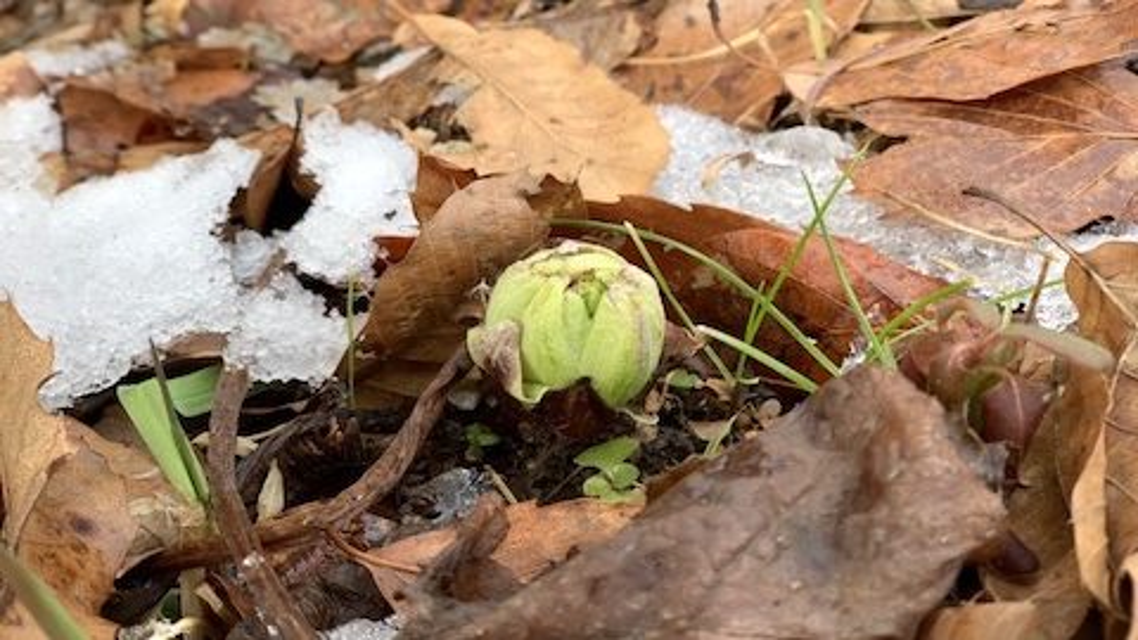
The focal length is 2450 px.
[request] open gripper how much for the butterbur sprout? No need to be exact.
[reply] Maybe 0.04 m.
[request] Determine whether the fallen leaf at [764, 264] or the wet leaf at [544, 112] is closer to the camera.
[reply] Closer: the fallen leaf
